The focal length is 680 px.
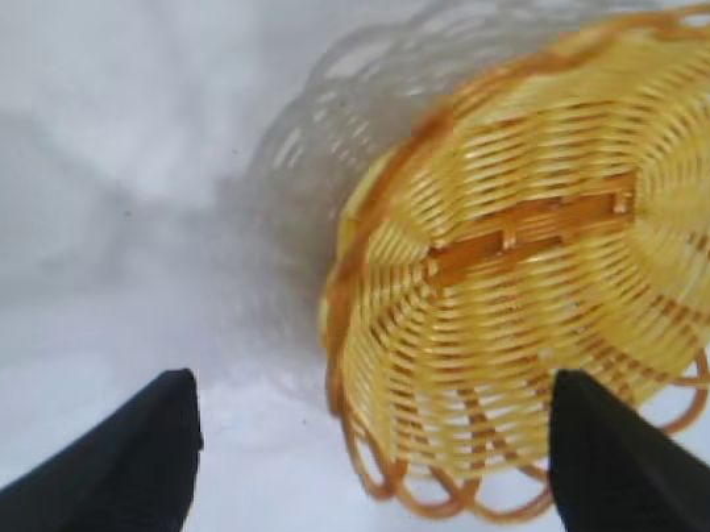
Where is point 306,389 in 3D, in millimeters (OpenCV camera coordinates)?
(-14, 35, 194)

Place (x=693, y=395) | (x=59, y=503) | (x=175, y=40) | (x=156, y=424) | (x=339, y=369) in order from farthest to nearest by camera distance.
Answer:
(x=693, y=395) → (x=339, y=369) → (x=175, y=40) → (x=156, y=424) → (x=59, y=503)

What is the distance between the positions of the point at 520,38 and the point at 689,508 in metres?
0.145

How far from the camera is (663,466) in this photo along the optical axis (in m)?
0.088

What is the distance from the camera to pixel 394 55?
0.172m

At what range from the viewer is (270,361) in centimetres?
18.5

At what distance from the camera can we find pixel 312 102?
6.52 inches

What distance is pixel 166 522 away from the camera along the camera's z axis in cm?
10.8

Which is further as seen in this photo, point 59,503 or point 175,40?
point 175,40

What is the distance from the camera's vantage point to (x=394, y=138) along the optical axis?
0.590ft

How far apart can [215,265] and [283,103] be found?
0.043 metres

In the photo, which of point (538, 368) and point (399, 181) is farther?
point (538, 368)

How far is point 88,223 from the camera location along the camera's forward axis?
5.99 inches

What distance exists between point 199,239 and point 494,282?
8.5cm

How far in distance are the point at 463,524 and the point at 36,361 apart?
0.525ft

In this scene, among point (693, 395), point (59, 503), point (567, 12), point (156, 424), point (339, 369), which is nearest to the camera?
point (59, 503)

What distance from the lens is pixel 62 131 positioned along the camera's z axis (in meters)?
0.143

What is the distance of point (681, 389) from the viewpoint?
293 mm

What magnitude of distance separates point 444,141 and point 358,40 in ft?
0.107

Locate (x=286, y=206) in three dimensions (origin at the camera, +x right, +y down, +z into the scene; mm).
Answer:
(-17, -15, 172)

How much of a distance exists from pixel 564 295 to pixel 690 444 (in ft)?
0.521

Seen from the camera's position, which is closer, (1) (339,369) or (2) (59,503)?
(2) (59,503)

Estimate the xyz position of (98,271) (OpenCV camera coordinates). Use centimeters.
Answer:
(-5.8, 0.1, 15.7)
